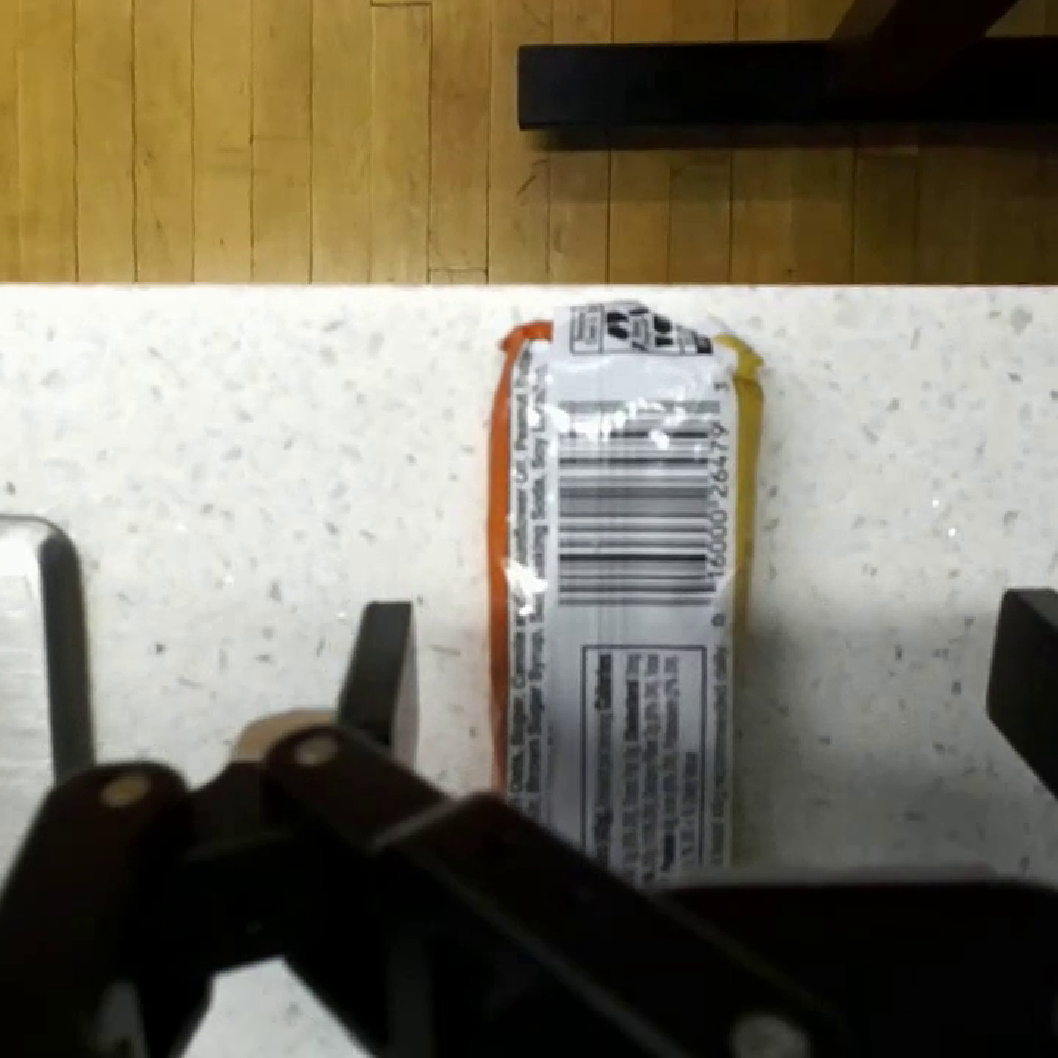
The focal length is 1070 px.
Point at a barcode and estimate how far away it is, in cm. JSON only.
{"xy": [641, 468], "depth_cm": 16.5}
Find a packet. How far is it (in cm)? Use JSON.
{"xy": [628, 401], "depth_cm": 16.6}
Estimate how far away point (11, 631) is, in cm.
19.4
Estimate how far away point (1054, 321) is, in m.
0.186
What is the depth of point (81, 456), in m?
0.196
